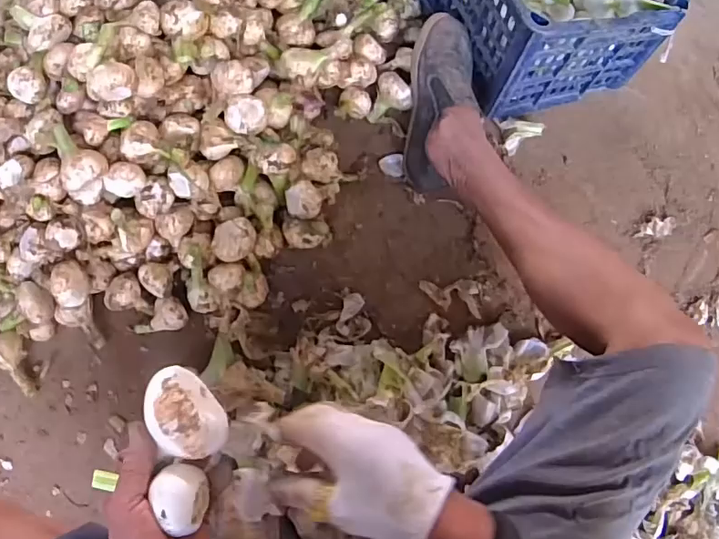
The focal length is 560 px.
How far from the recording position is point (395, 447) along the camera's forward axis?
1.212 ft

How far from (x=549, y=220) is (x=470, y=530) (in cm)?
36.5

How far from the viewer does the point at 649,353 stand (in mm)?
464

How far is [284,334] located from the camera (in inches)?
29.67

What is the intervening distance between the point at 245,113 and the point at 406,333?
0.36 metres

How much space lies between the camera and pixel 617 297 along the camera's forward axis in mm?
528

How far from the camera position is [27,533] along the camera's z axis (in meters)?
0.40

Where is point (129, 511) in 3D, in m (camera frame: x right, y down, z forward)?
(-0.156, 0.170, 0.343)

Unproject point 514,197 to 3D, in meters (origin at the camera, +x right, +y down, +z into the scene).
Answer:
(0.187, -0.087, 0.650)

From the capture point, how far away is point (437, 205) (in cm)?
80.3

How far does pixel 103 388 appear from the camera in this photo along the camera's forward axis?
0.73 m

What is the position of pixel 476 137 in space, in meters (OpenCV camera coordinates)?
(0.161, -0.172, 0.718)

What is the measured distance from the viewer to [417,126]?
75.9 centimetres

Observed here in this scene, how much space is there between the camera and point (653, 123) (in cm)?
89.1
